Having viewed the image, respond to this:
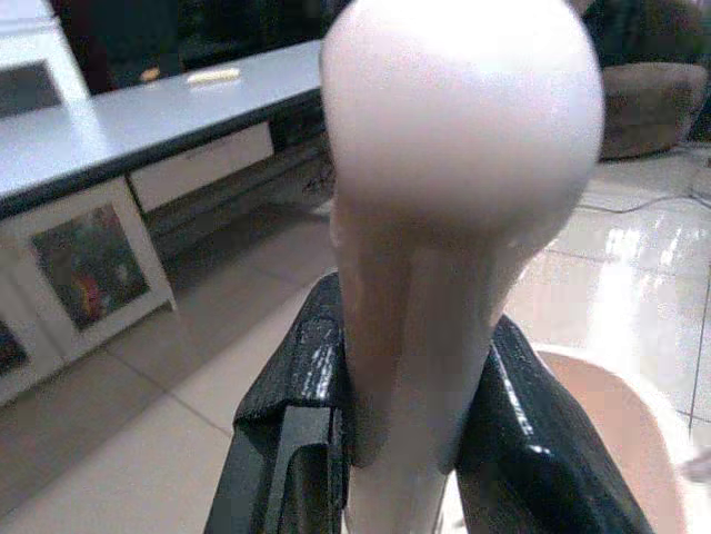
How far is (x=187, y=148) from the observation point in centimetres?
66.6

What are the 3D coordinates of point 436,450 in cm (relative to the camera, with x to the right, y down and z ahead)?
(1.2, 2.9, 7.1)

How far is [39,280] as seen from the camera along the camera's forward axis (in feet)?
3.680

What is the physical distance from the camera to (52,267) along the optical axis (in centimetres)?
113.5

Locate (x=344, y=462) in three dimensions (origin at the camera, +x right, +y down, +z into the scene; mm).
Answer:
(-2, 28, 65)

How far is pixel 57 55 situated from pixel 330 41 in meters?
1.323

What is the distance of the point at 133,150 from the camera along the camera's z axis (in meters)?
0.615

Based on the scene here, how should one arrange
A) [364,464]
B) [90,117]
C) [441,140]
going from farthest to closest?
[90,117], [364,464], [441,140]

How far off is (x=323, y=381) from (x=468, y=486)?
0.030 meters

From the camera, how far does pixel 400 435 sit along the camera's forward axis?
0.068m

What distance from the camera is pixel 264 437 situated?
6.0 cm

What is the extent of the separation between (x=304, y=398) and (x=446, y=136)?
0.127 ft

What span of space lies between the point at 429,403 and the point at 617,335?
119.2 centimetres

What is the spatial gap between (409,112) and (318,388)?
1.50 inches

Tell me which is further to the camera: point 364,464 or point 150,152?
point 150,152

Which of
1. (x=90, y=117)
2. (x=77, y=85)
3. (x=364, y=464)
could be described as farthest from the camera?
(x=77, y=85)

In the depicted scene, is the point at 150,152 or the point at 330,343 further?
the point at 150,152

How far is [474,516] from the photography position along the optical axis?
0.073 metres

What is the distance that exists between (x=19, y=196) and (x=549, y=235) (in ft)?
2.077

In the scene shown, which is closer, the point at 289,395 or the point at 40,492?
the point at 289,395

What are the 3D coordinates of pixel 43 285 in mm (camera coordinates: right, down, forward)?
(-798, 47, 1131)

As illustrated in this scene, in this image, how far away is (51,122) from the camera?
2.899ft

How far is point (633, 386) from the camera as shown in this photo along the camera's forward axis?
0.393m
